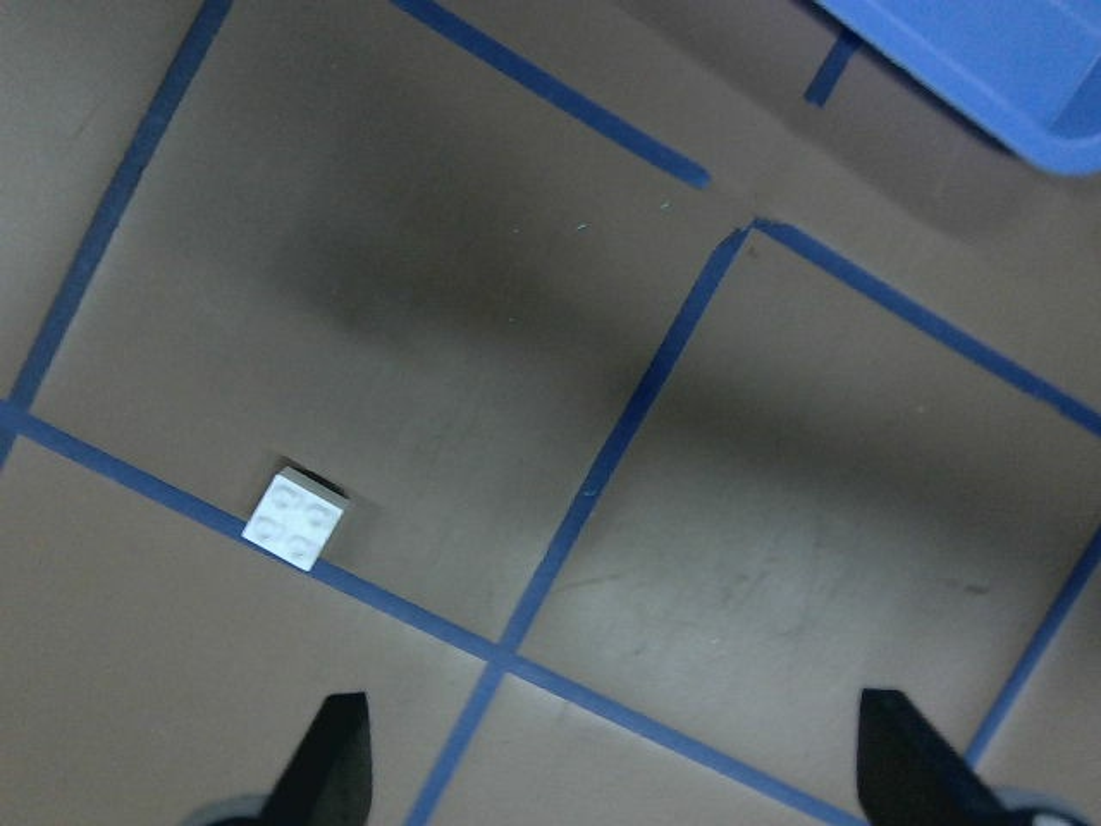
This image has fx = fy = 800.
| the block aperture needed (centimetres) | 3.3 |
